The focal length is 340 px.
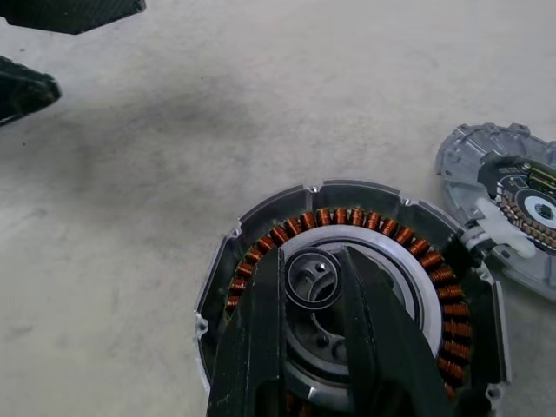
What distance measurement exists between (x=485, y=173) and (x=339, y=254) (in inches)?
3.04

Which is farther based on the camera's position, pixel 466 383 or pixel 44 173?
pixel 44 173

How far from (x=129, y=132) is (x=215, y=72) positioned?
69 millimetres

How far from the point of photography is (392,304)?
75 millimetres

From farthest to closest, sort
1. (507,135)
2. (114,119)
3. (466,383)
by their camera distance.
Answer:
(114,119), (507,135), (466,383)

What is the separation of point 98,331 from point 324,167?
0.388 ft

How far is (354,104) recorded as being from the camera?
7.47 inches

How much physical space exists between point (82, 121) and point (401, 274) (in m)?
0.195

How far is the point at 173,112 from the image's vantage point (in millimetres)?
199

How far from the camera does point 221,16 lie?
0.876 ft

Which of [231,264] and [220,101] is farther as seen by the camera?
[220,101]

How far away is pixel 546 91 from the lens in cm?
18.4

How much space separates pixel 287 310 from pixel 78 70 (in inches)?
9.31

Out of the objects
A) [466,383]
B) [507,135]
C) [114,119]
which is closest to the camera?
[466,383]

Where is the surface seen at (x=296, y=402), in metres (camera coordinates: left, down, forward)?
(-0.006, 0.049, 0.085)

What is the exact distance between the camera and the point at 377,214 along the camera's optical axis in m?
0.121

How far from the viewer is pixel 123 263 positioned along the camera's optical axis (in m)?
0.144

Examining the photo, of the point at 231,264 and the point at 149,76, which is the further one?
the point at 149,76

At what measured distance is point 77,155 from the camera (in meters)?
0.185

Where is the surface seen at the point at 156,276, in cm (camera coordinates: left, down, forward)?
(4.7, 2.7, 14.0)

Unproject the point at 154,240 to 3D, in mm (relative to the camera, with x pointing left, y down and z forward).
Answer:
(52, 13, 149)

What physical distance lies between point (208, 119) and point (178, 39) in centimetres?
10.0

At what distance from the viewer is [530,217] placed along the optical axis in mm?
125
